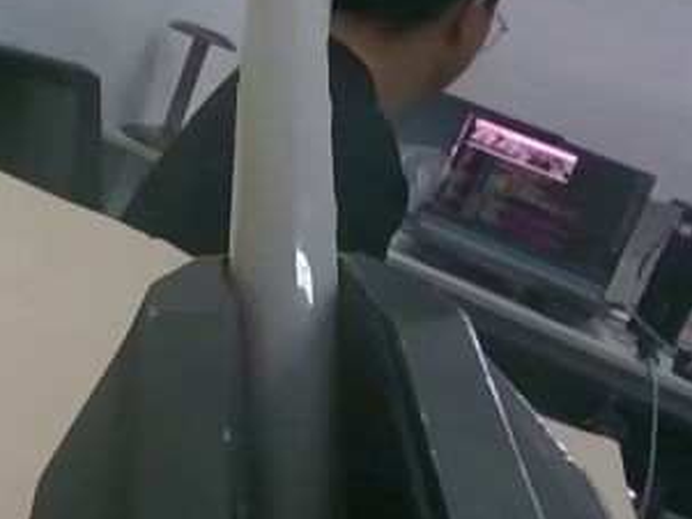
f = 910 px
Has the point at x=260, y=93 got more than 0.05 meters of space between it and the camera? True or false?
True
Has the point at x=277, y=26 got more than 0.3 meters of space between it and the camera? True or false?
False
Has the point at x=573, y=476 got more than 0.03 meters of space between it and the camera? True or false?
True
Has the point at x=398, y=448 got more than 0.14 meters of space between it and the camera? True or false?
False
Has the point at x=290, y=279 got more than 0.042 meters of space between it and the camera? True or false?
True
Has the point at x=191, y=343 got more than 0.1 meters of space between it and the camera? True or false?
False
